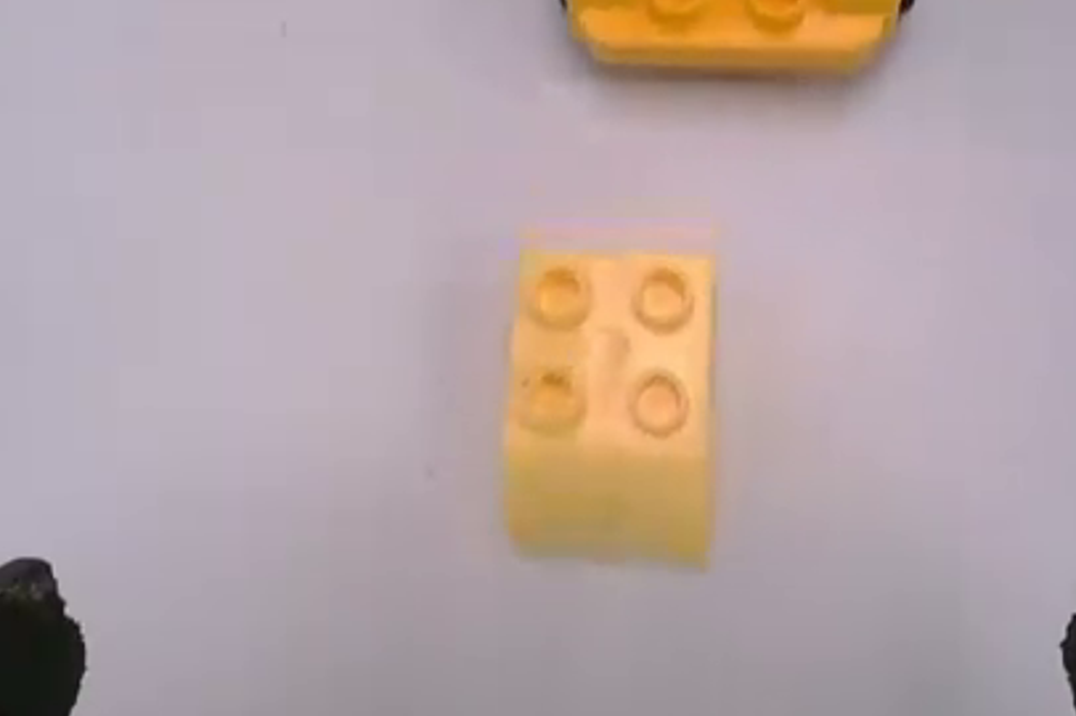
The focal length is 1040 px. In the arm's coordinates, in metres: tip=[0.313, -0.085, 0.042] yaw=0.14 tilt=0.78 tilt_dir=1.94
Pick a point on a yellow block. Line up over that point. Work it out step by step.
Yellow block: at (608, 444)
Spot straight below the gripper: (677, 598)
Gap right in the picture ≈ -0.006 m
Gap up in the picture ≈ 0.022 m
Picture right, in the arm's axes = (cos(yaw), sin(yaw)) = (cos(0.14), sin(0.14)) = (0.990, 0.140)
Picture up, in the arm's axes = (-sin(yaw), cos(yaw)) = (-0.140, 0.990)
Move = gap right × picture right + gap up × picture up = -0.006 × (0.990, 0.140) + 0.022 × (-0.140, 0.990) = (-0.009, 0.021) m
Target = tip + move = (0.313, -0.085) + (-0.009, 0.021) = (0.304, -0.064) m
Distance to move = √((-0.009)² + 0.021²) = 0.023 m
Lined up already (within 0.02 m)? 0.023 ≥ 0.02, so no
